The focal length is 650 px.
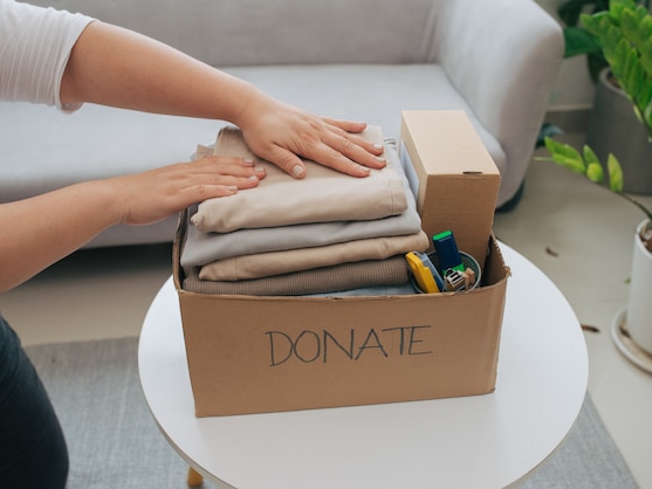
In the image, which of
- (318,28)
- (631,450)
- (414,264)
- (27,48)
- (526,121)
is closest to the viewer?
(414,264)

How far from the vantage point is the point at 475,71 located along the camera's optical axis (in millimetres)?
1635

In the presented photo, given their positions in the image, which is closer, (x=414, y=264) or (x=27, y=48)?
(x=414, y=264)

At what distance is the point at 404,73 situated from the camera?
186 centimetres

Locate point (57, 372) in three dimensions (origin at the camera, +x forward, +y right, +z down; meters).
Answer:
(1.44, -0.59, 0.28)

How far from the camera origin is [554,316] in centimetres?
93

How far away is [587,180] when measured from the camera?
2106 millimetres

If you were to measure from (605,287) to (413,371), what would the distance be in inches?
43.8

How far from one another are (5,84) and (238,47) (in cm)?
104

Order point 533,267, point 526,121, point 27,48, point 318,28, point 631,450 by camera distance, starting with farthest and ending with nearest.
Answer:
point 318,28 → point 526,121 → point 631,450 → point 533,267 → point 27,48

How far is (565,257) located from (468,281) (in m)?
1.16

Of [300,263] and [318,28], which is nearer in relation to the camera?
[300,263]

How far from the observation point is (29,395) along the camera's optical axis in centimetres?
102

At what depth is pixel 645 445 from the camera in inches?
50.5

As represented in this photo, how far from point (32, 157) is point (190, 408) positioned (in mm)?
939

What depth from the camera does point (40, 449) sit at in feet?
3.42

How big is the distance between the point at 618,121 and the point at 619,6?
0.91m

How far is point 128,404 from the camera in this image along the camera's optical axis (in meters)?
1.37

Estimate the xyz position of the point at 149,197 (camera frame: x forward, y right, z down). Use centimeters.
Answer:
(80, -22, -6)

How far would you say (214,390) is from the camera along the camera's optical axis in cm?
74

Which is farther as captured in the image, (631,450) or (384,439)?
(631,450)

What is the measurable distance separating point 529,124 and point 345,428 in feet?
3.43

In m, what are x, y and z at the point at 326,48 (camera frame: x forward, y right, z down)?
(1.89, 0.00, -0.57)
